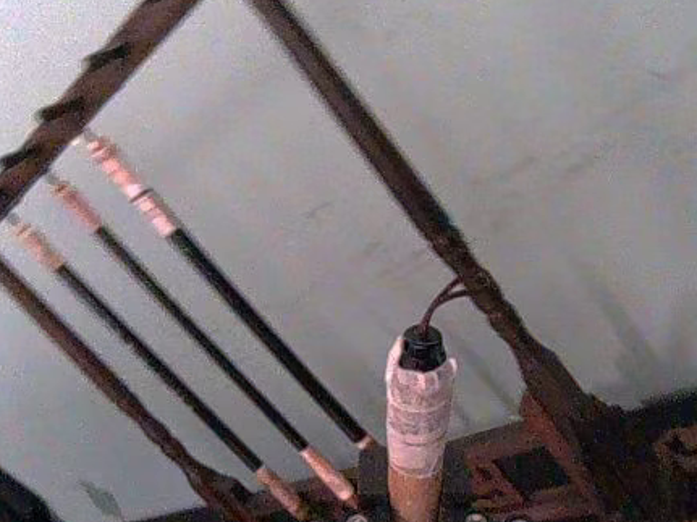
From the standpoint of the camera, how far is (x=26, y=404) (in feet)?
2.505

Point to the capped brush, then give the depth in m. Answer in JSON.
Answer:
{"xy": [419, 416], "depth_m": 0.126}

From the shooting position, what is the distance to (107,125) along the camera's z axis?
44.6 cm

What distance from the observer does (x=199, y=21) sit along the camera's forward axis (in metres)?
0.368

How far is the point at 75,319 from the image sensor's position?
61.2 cm

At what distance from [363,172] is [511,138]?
0.307 ft

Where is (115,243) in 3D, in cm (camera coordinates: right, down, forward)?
(-11.1, -0.8, 30.9)

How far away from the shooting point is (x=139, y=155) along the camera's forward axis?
0.450m

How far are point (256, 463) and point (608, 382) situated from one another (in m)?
0.229

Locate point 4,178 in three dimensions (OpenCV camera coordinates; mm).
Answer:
(-167, -40, 317)

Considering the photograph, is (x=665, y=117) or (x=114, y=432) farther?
(x=114, y=432)

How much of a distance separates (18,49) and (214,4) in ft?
0.547

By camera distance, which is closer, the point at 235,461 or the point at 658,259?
the point at 658,259

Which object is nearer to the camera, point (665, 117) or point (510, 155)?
point (665, 117)

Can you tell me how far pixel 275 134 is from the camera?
0.394 m

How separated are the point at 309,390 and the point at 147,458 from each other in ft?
1.613

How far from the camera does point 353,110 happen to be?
23.1cm

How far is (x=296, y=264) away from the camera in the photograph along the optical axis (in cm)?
45.3
